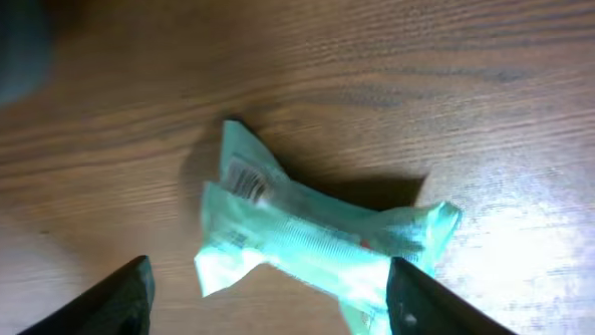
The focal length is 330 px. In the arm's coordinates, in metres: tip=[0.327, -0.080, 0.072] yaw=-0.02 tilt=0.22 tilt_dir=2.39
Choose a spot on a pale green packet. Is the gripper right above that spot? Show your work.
Pale green packet: at (305, 236)
Spot straight below the gripper: (294, 185)
Offset right in the image ≈ 0.007 m
Offset up in the image ≈ -0.012 m
Image right, in the arm's axes = (cos(yaw), sin(yaw)) = (cos(-0.02), sin(-0.02)) = (1.000, -0.020)
Image up, in the arm's axes = (-sin(yaw), cos(yaw)) = (0.020, 1.000)
Move = offset right × image right + offset up × image up = 0.007 × (1.000, -0.020) + (-0.012) × (0.020, 1.000) = (0.007, -0.012) m
New position = tip + move = (0.327, -0.080) + (0.007, -0.012) = (0.334, -0.092) m
Length of the move = √(0.007² + (-0.012)²) = 0.014 m
Lined up (within 0.02 m)? 0.014 < 0.02, so yes
